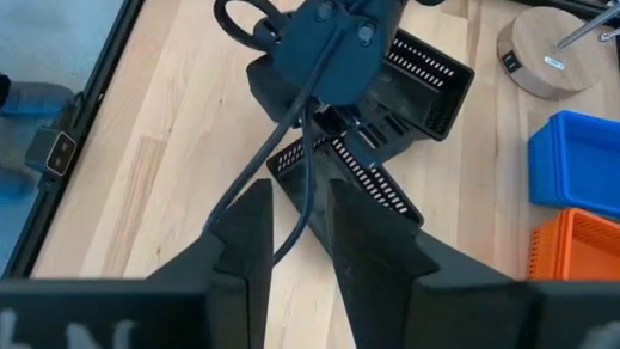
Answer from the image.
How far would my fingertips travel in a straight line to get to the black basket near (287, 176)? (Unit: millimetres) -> Approx. 333mm
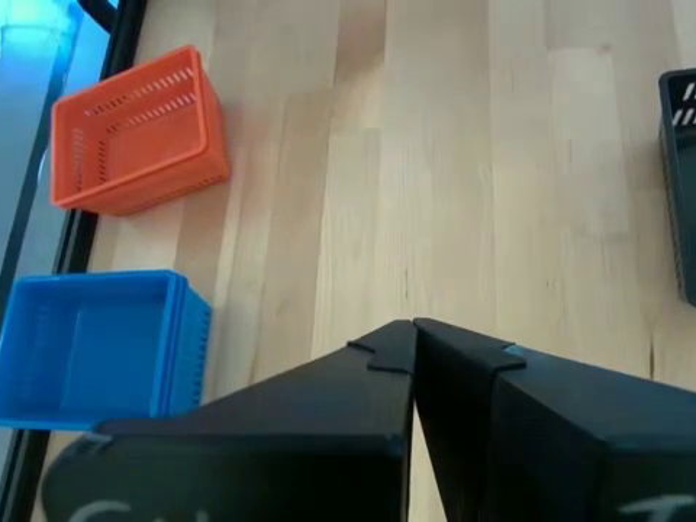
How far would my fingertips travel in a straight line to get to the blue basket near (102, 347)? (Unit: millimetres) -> Approx. 379mm
